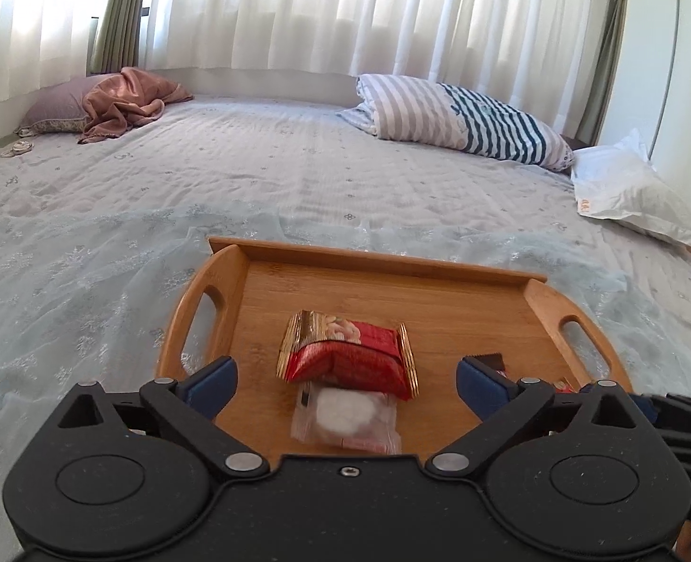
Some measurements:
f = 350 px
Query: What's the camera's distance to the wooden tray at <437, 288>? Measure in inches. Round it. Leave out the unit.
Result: 13
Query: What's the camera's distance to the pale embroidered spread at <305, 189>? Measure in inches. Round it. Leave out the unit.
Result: 20
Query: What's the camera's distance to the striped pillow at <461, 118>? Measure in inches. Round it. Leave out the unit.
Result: 41
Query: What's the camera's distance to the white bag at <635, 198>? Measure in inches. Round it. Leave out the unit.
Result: 28
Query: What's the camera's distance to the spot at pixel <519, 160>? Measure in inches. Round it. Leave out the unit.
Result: 44
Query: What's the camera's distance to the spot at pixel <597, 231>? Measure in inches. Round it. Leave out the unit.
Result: 27
